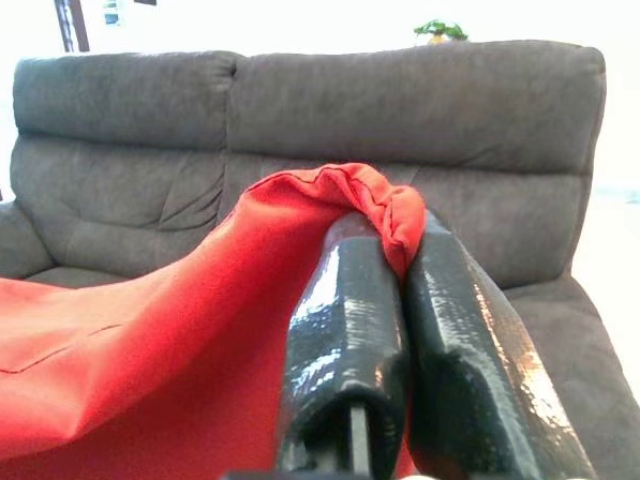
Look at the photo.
Need depth of the spot at [413, 94] from the camera. Tell me briefly.
Answer: Looks like 72.6 centimetres.
Could you work out the distance between the spot at [421, 237] and the spot at [29, 193]? Tell me briefly.
Answer: Looks like 121.9 centimetres.
Who's closer to the camera, the spot at [421, 237] or the spot at [29, 193]? Tell me briefly.
Answer: the spot at [421, 237]
distance from the spot at [97, 193] to the spot at [103, 80]? Tell me briefly.
Answer: It comes to 24.9 centimetres.
How long would a straight line from the spot at [263, 132] to the spot at [413, 94] be? Tell me briefly.
Answer: Straight line: 29.8 centimetres.
